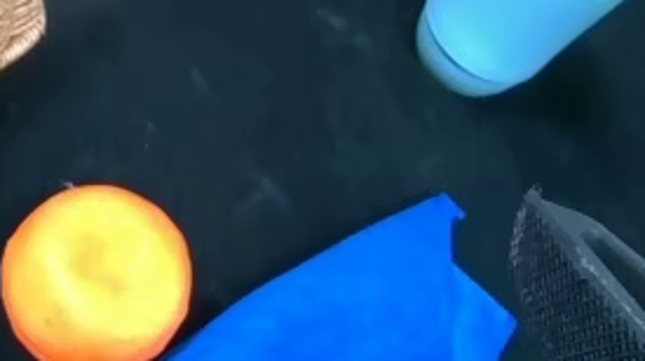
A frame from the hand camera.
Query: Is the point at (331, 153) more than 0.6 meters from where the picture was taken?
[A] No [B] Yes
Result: [A] No
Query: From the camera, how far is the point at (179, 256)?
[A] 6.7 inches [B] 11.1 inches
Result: [B] 11.1 inches
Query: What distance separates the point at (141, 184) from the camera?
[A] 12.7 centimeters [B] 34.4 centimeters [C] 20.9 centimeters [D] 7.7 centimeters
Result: [B] 34.4 centimeters
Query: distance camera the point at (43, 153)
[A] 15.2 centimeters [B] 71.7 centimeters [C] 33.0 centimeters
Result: [C] 33.0 centimeters
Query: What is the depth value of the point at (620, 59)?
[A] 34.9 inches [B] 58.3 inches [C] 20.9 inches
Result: [C] 20.9 inches
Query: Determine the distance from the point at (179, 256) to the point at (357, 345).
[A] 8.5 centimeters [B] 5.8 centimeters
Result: [A] 8.5 centimeters
